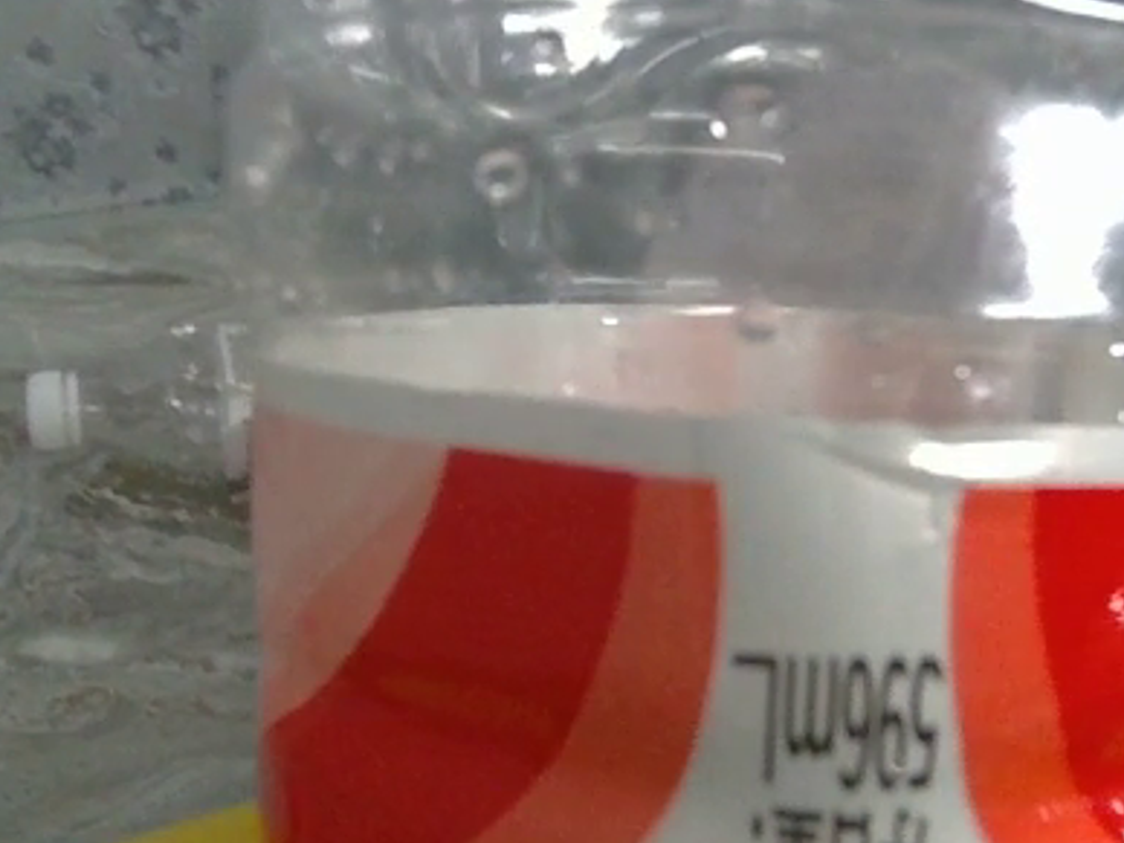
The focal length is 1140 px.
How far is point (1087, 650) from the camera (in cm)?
5.5
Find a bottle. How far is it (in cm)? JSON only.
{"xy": [806, 572], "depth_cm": 5.3}
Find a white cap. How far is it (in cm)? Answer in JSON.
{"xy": [50, 401], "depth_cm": 44.4}
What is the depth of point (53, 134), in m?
0.589
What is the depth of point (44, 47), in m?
0.559
